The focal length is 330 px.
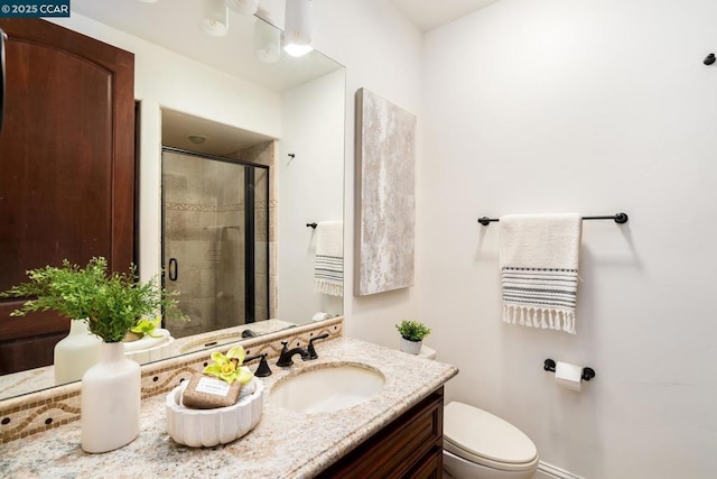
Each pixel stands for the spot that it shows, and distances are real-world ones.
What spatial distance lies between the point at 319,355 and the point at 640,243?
143cm

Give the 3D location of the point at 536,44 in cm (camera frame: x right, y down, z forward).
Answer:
(90, -99, 169)

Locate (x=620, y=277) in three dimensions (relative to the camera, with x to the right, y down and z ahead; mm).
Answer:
(1151, 168, 1456)

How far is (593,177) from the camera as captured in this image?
1519 millimetres

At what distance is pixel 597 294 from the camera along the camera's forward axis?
1506 millimetres

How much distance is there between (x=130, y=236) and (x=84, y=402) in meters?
0.43

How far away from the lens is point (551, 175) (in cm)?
163

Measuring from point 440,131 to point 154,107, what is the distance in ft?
5.02

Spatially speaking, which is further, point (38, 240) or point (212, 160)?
point (212, 160)

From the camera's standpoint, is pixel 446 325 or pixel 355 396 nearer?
pixel 355 396

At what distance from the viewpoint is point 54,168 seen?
2.65ft

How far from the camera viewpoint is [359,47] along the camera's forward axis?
1.65 m

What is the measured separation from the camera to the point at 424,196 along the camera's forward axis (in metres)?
2.08

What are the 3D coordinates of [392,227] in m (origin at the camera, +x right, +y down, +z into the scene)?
(0.19, -0.07, 1.80)

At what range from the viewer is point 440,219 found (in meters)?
2.00

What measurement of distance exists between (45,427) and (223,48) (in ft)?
3.89

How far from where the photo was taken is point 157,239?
972 millimetres

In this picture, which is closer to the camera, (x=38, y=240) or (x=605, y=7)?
(x=38, y=240)

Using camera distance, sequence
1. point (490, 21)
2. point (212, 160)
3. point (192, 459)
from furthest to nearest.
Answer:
point (490, 21)
point (212, 160)
point (192, 459)

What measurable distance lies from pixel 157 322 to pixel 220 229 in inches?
13.4

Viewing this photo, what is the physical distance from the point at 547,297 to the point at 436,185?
871mm

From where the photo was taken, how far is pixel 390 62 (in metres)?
1.84

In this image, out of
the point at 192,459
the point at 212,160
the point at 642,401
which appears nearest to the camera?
the point at 192,459
